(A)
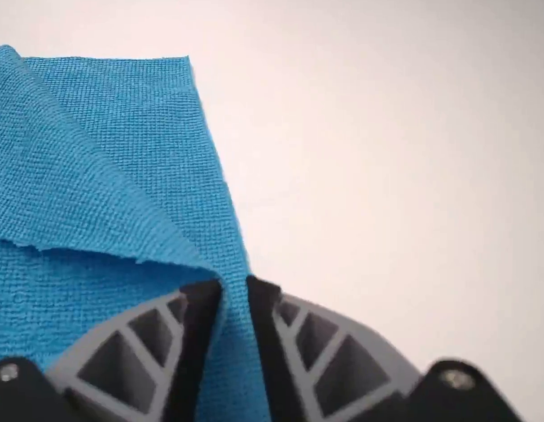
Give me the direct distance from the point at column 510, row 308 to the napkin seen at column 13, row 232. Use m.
I'd say 0.196 meters.
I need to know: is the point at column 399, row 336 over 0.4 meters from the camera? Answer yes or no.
No
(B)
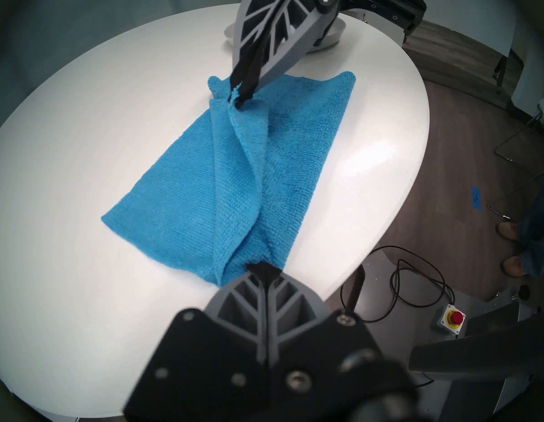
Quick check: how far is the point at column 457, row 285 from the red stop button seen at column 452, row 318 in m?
Estimated: 0.235 meters.
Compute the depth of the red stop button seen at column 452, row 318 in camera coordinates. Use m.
I'd estimate 0.571 meters.
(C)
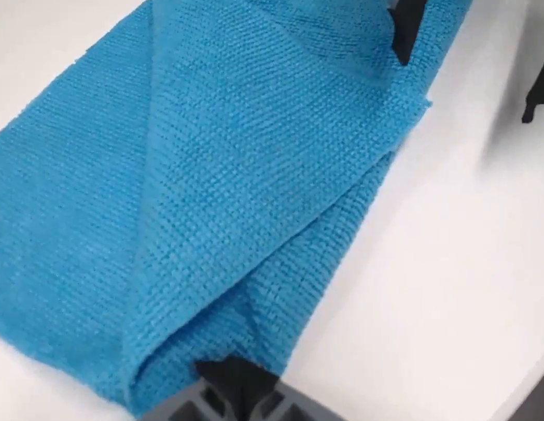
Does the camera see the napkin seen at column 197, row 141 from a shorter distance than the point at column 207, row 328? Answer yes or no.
No
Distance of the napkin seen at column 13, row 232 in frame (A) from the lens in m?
The depth is 0.144 meters.
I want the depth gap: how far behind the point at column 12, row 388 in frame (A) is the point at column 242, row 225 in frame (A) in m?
Approximately 0.115 meters.
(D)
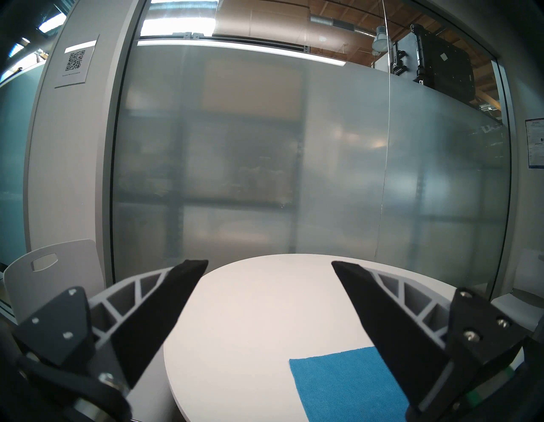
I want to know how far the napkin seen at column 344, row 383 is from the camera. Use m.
Depth: 0.277 meters.
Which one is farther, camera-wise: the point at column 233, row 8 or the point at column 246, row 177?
The farther one is the point at column 233, row 8.
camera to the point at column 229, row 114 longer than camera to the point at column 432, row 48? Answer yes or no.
No
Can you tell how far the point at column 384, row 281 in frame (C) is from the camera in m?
Somewhere near 0.131 meters.
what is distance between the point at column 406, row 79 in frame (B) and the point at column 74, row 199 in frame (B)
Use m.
Roughly 0.359 meters.
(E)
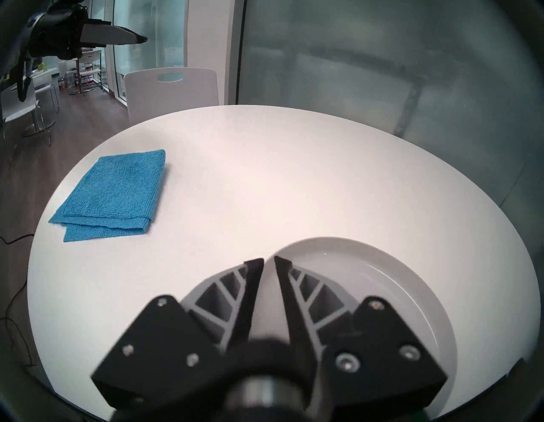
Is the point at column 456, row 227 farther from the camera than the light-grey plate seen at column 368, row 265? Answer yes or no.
Yes
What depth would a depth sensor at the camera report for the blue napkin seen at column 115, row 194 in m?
I'd estimate 0.241 meters.
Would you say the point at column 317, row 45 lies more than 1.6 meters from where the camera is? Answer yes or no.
No
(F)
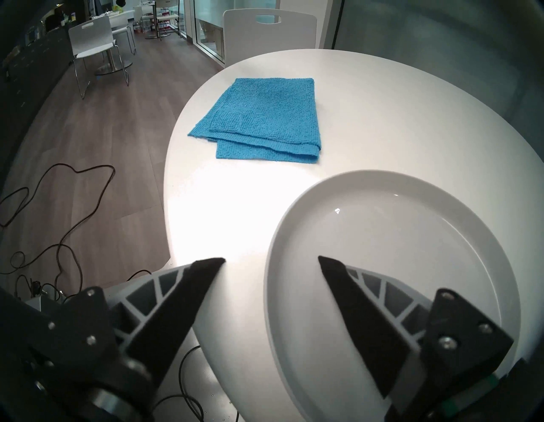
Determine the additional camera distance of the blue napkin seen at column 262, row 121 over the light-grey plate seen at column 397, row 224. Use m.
0.069 meters, approximately.
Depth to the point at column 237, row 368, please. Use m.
About 0.092 meters.
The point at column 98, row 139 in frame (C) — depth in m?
Depth: 0.168 meters.
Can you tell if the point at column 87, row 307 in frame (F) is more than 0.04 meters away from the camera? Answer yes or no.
Yes
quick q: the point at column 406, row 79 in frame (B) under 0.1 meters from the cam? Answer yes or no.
No
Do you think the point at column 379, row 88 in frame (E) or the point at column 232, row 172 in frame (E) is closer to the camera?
The point at column 232, row 172 in frame (E) is nearer.
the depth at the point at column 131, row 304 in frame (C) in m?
The point at column 131, row 304 in frame (C) sits about 0.124 meters away.
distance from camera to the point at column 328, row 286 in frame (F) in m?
Somewhere near 0.117 meters.
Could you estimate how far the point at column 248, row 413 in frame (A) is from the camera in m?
The point at column 248, row 413 in frame (A) sits about 0.130 meters away.
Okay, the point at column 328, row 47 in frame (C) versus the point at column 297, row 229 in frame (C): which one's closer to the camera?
That's the point at column 297, row 229 in frame (C).
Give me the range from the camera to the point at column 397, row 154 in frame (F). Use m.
It's about 0.220 meters away.
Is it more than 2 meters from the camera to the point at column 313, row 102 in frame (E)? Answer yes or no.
No
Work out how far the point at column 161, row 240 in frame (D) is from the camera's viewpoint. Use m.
Estimated at 0.975 meters.
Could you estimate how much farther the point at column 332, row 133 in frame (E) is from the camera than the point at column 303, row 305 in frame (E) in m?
My estimate is 0.488 meters.
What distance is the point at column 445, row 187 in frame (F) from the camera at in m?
Somewhere near 0.194 meters.
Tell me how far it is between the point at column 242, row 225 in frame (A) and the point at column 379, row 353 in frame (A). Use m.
Around 0.100 meters, point to point.
